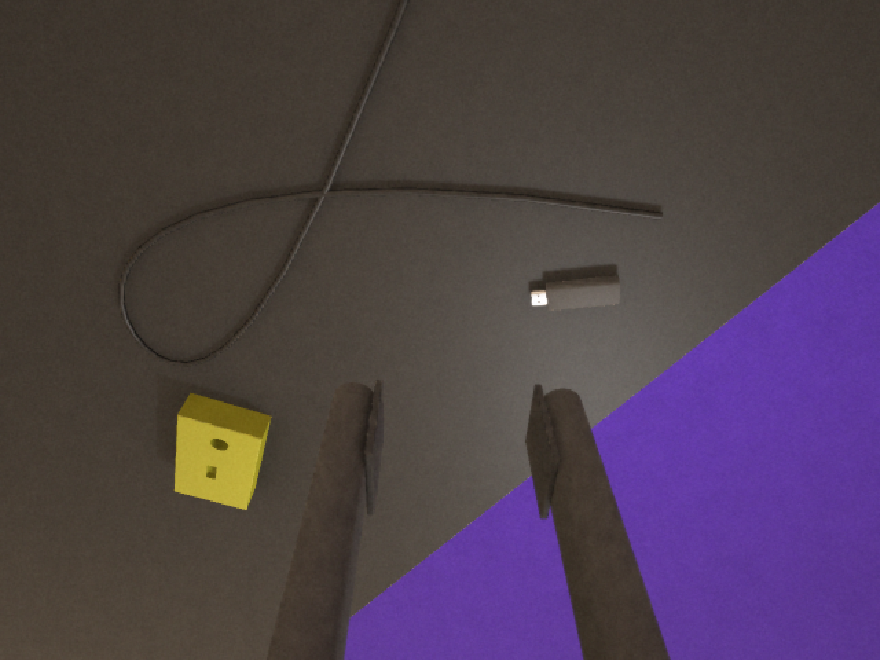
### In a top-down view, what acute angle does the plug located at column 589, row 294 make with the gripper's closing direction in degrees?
13

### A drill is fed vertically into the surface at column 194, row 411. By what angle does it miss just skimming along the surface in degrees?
1

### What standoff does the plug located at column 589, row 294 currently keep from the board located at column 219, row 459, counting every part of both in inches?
7.1

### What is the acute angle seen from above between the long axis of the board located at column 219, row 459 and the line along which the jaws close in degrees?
73

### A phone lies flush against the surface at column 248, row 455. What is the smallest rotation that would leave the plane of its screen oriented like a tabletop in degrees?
0

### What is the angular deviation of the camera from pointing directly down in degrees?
41

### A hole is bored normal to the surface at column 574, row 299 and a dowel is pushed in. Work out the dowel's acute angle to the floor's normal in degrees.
0

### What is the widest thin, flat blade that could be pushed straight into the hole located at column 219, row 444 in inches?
0.4

